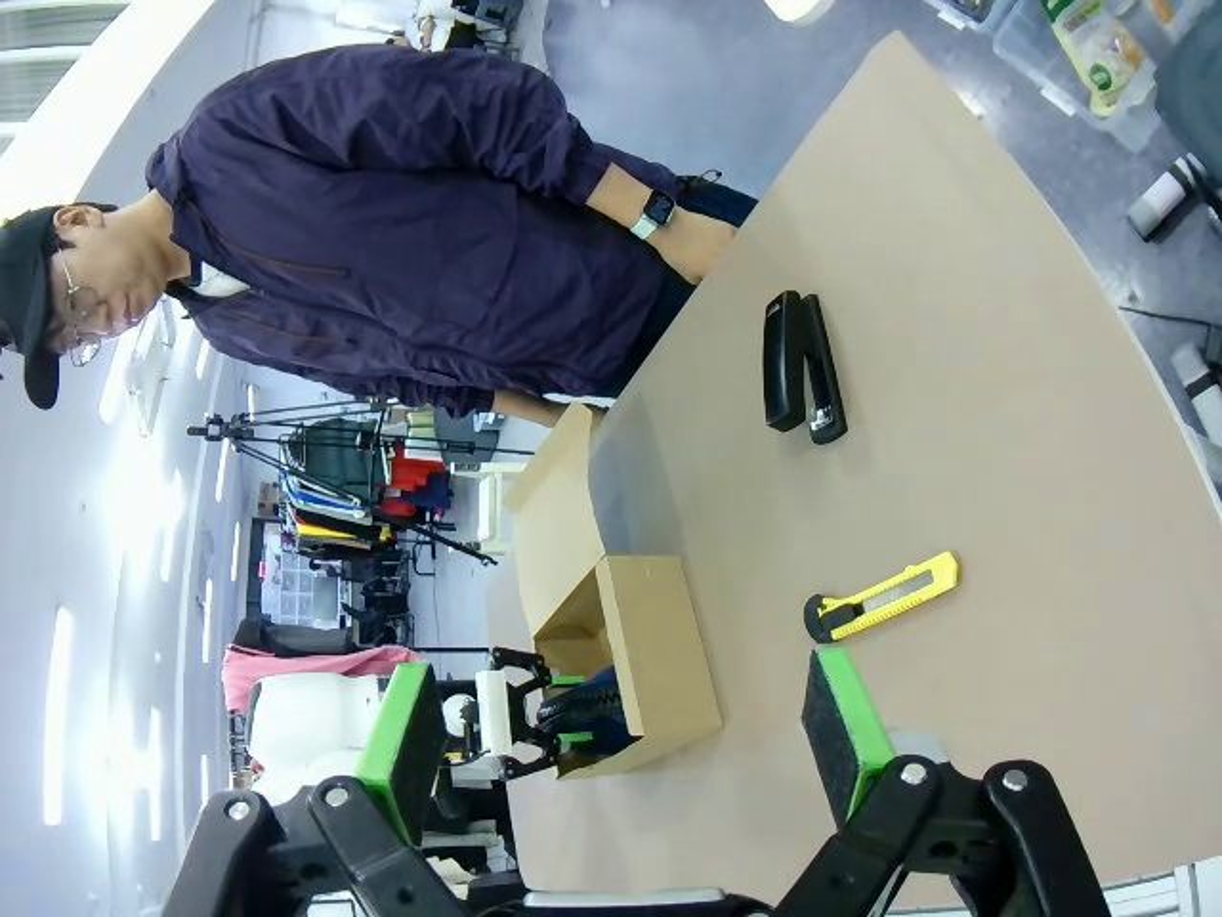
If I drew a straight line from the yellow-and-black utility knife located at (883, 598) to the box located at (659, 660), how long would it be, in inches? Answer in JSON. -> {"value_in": 9.6}
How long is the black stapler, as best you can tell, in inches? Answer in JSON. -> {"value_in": 4.5}
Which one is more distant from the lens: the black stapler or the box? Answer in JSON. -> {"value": "box"}
